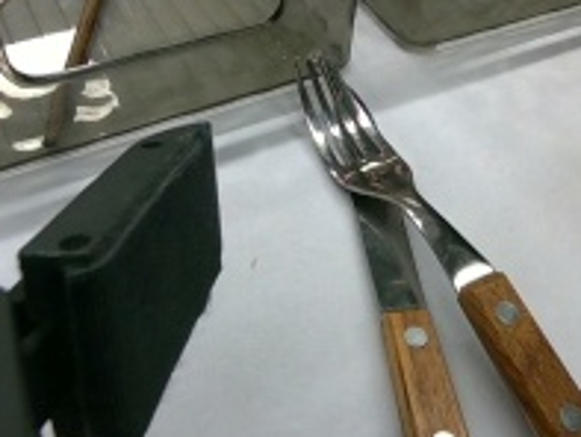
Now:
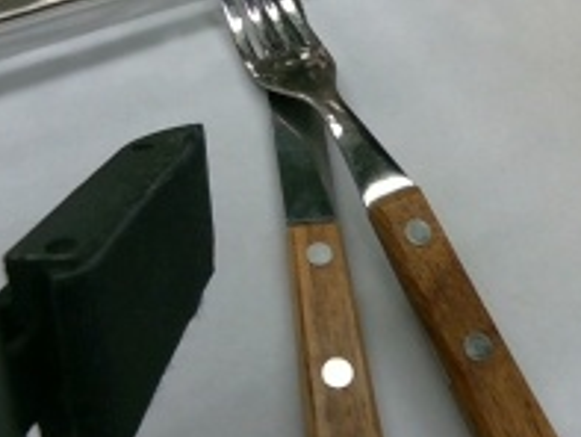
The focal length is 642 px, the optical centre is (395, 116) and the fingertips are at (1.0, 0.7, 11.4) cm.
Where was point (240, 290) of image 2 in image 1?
[341, 375]
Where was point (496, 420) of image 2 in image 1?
out of view
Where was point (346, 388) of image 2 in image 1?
out of view
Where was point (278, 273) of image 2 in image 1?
[377, 356]
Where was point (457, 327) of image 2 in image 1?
[552, 399]
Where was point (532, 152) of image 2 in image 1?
out of view
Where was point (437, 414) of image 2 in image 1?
out of view
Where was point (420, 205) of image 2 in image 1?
[506, 288]
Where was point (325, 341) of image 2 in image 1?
[431, 415]
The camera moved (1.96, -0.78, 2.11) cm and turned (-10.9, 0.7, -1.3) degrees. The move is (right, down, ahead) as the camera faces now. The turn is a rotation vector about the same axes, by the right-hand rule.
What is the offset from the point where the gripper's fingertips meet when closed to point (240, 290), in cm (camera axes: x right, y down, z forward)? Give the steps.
Match in image 1: (341, 375)
Lens distortion: small
Corrected for the turn = (341, 375) rotated by (10.9, -0.7, 1.3) degrees = (332, 241)
Parallax in x = 332 - 240 = 92 px
Pixels from centre = 332 - 395 = -63 px
Depth = (focal length * move right - pixels from centre * move ahead) / parallax = (642 * 1.96 - (-63) * 2.11) / 92 = (1258.32 - (-132.93)) / 92 = 1391.25 / 92 = 15.1 cm
Right of the camera = (x - centre x) * depth / focal length = (240 - 395) * 15.1 / 642 = -3.6 cm
Down from the camera = (y - centre y) * depth / focal length = (290 - 116) * 15.1 / 642 = 4.1 cm
From the fingertips = (right, down, depth) - fingertips = (-3.6, 4.1, 15.1) - (1.0, 0.7, 11.4) = (-4.6, 3.4, 3.7) cm
Would closing now pinch that exact spot? no
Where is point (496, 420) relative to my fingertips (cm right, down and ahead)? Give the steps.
Match in image 1: out of view, so can't triangulate
Depth by eye ≈ 12.6 cm
Right of the camera = (x - centre x) * depth / focal length = (496 - 395) * 12.6 / 642 = 2.0 cm
Down from the camera = (y - centre y) * depth / focal length = (420 - 116) * 12.6 / 642 = 6.0 cm
From the fingertips = (right, down, depth) - fingertips = (2.0, 6.0, 12.6) - (1.0, 0.7, 11.4) = (1.0, 5.3, 1.2) cm
Would closing now pinch that exact spot? no
